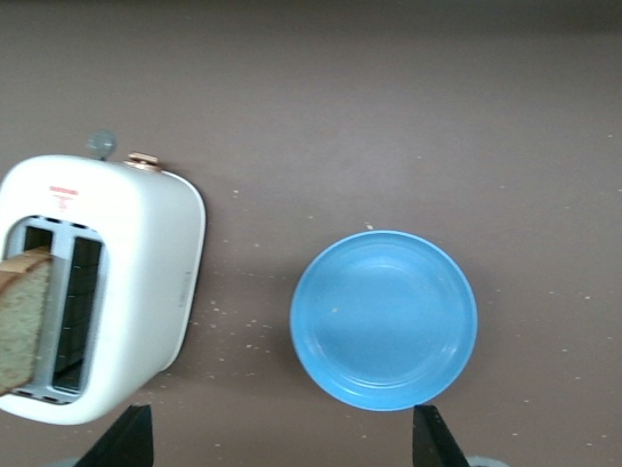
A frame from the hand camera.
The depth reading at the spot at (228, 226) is 0.503 m.
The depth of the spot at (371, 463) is 0.508 m.
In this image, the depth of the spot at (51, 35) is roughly 0.504 m.
